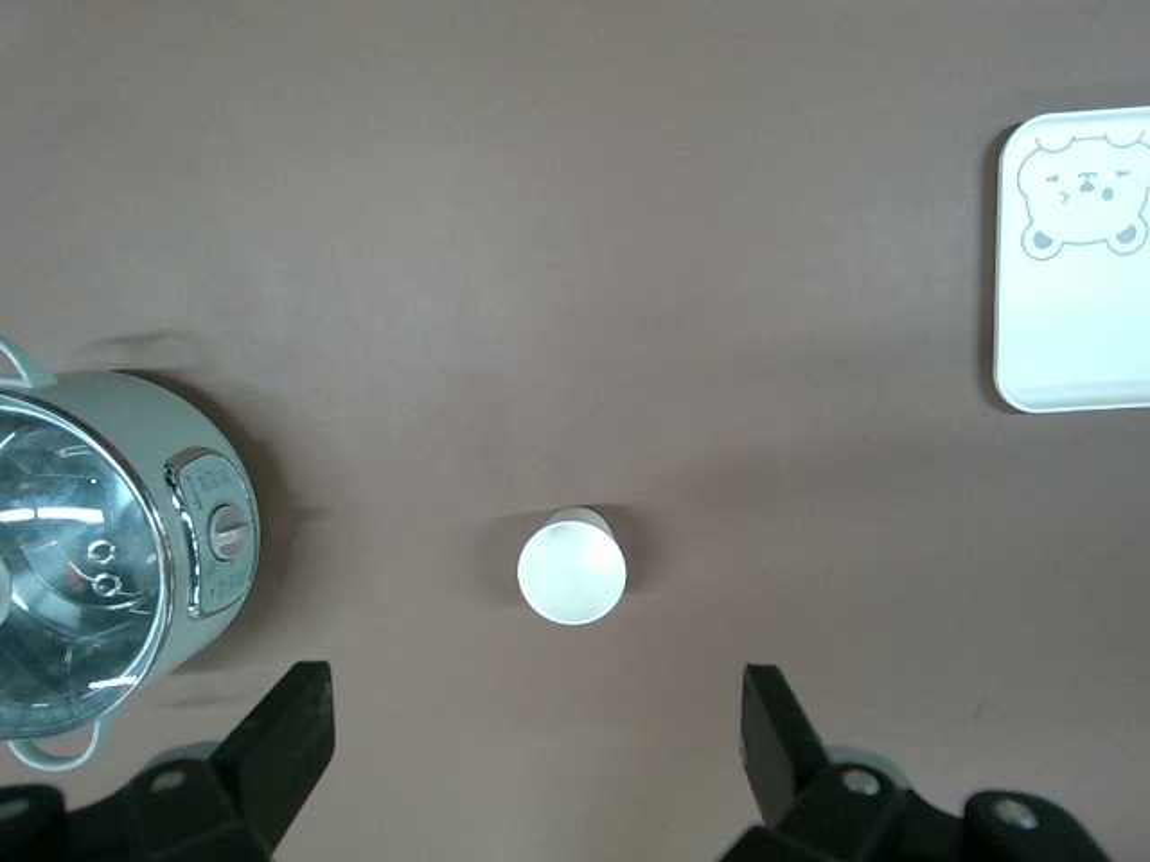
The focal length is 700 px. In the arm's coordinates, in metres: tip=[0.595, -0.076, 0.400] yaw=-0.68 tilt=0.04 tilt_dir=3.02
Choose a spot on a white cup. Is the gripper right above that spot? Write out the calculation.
White cup: at (572, 566)
Spot straight below the gripper: (587, 459)
Error right in the picture ~ -0.009 m
Error up in the picture ~ -0.064 m
Picture right, in the arm's axes = (cos(yaw), sin(yaw)) = (cos(-0.68), sin(-0.68)) = (0.778, -0.629)
Picture up, in the arm's axes = (-sin(yaw), cos(yaw)) = (0.629, 0.778)
Move = error right * picture right + error up * picture up = -0.009 * (0.778, -0.629) + (-0.064) * (0.629, 0.778) = (-0.047, -0.044) m
Goal = tip + move = (0.595, -0.076) + (-0.047, -0.044) = (0.548, -0.120) m
Length of the move = sqrt((-0.047)**2 + (-0.044)**2) = 0.064 m
Lined up (within 0.02 m)? 0.064 >= 0.02, so no
